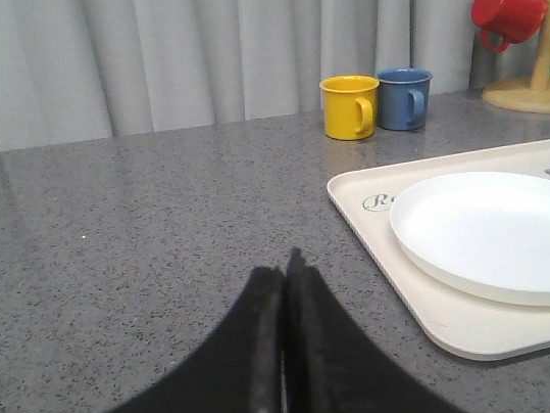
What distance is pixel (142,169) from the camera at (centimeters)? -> 62.4 cm.
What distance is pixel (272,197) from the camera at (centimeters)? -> 52.8 cm.
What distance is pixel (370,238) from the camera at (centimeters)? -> 43.9 cm.
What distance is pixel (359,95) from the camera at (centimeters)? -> 62.5 cm.
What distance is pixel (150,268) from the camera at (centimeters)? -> 42.6 cm.
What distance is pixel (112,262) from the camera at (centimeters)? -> 44.1 cm.
